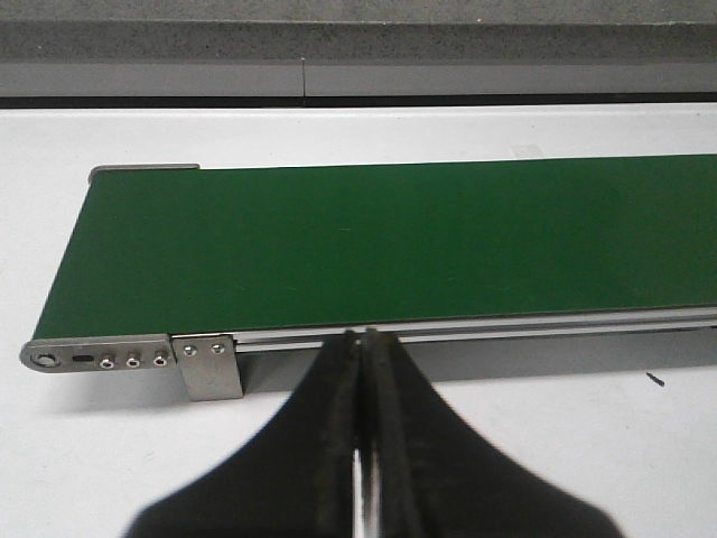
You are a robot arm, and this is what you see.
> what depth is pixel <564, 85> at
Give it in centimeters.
61.5 centimeters
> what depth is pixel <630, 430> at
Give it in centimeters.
35.5 centimeters
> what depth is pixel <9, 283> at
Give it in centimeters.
41.9 centimeters
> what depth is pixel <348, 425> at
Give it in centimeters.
8.3 centimeters
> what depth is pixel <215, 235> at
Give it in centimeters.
36.7 centimeters
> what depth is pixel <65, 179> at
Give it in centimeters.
50.1 centimeters
